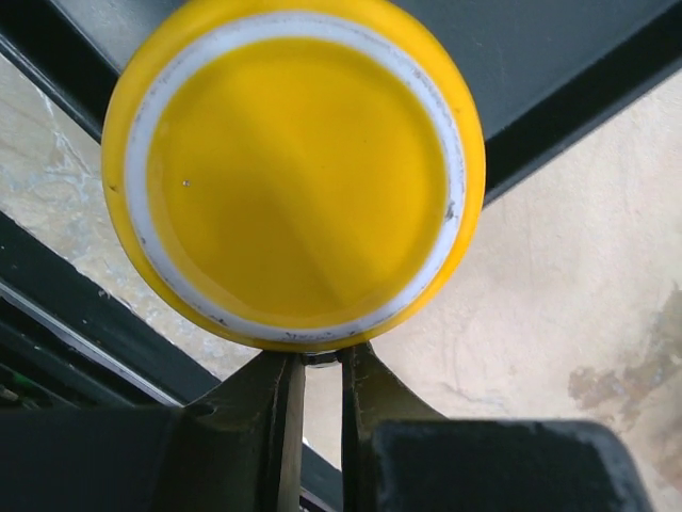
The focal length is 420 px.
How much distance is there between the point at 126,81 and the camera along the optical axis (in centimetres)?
7.7

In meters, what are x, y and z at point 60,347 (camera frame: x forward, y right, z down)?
(0.201, -0.140, 0.043)

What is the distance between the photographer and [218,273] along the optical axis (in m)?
0.09

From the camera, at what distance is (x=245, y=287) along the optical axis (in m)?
0.09

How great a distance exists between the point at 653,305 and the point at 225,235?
315mm

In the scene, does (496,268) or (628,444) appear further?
(628,444)

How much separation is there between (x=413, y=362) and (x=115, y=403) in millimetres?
172

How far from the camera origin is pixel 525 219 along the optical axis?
8.90 inches

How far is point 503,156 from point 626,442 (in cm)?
33.8

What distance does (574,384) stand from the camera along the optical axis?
1.026 feet

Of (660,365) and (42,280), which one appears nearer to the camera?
(42,280)

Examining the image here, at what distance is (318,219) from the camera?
0.09 metres

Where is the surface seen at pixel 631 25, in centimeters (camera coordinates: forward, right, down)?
(18.4, 12.7, -10.5)

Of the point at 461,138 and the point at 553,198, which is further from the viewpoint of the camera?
the point at 553,198

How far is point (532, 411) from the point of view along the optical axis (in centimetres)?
31.7

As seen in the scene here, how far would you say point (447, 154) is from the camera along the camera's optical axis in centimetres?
8.6

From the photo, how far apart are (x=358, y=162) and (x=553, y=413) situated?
32.2 cm

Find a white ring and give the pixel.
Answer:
(293, 171)
